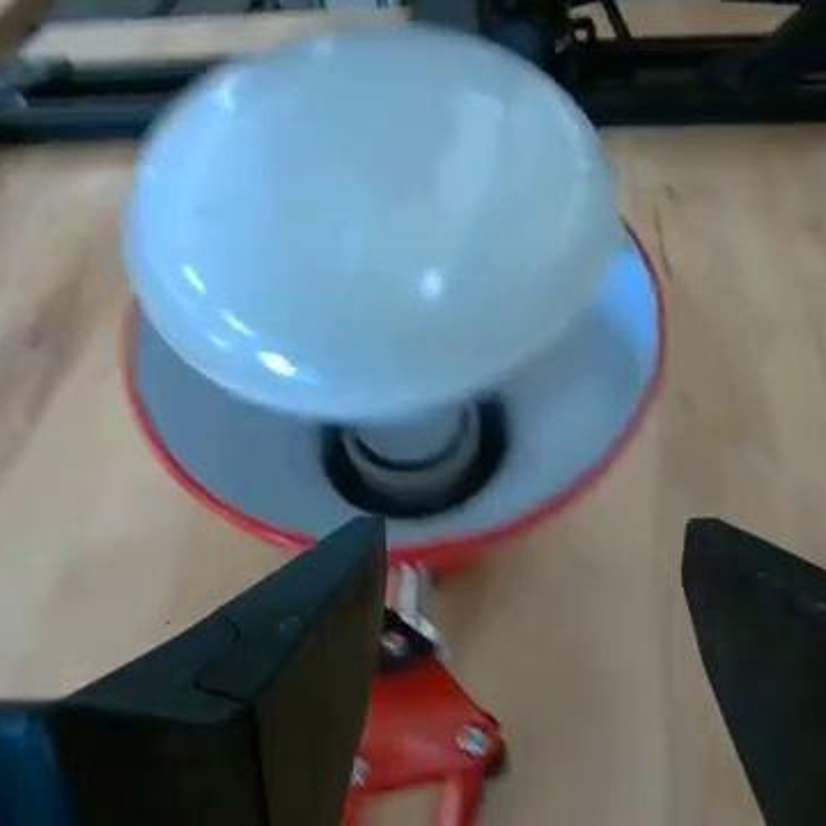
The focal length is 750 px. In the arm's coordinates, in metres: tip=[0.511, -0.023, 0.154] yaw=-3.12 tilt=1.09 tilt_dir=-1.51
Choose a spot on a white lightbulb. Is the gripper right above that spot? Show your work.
White lightbulb: pixel (375, 242)
Where the gripper would land: below the picture
Error right in the picture ≈ -0.026 m
Error up in the picture ≈ 0.054 m
Picture right, in the arm's axes = (cos(yaw), sin(yaw)) = (cos(-3.12), sin(-3.12)) = (-1.000, -0.022)
Picture up, in the arm's axes = (-sin(yaw), cos(yaw)) = (0.022, -1.000)
Move = error right * picture right + error up * picture up = -0.026 * (-1.000, -0.022) + 0.054 * (0.022, -1.000) = (0.027, -0.053) m
Target = tip + move = (0.511, -0.023) + (0.027, -0.053) = (0.538, -0.076) m
Length of the move = sqrt(0.027^2 + (-0.053)^2) = 0.059 m
Lined up (within 0.02 m)? 0.059 >= 0.02, so no
